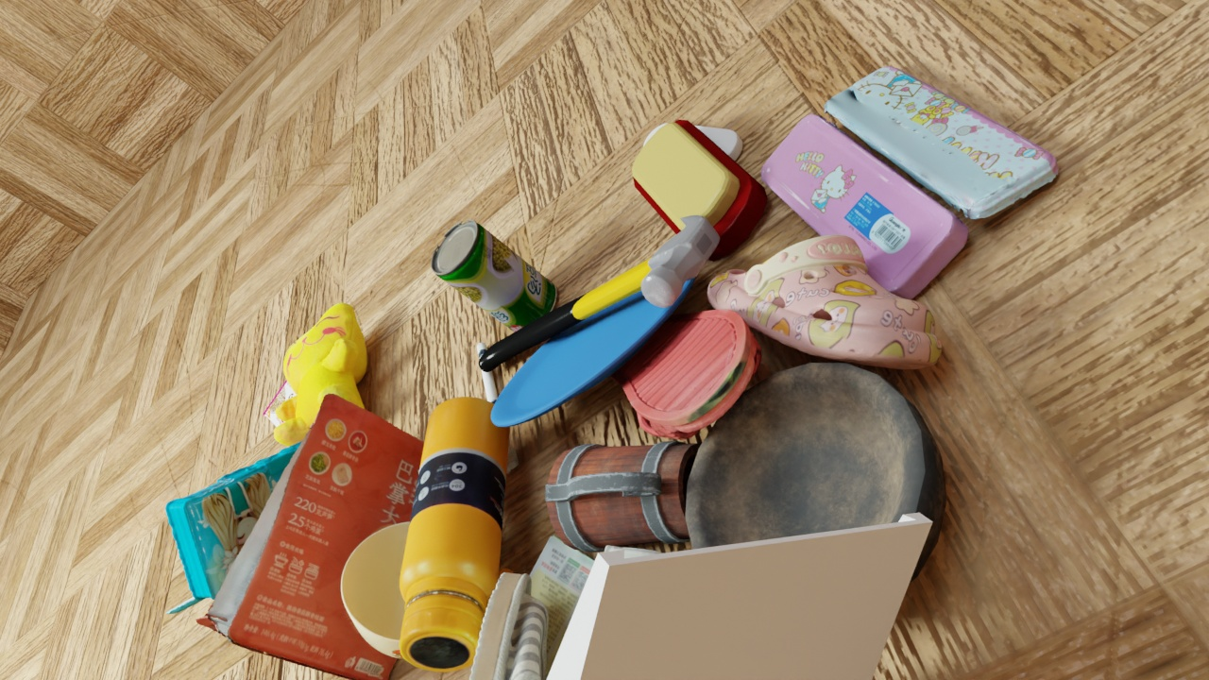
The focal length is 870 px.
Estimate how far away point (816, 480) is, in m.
0.51
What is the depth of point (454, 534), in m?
0.68
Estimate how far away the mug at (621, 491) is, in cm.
62.8
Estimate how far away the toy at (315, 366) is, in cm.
105.1
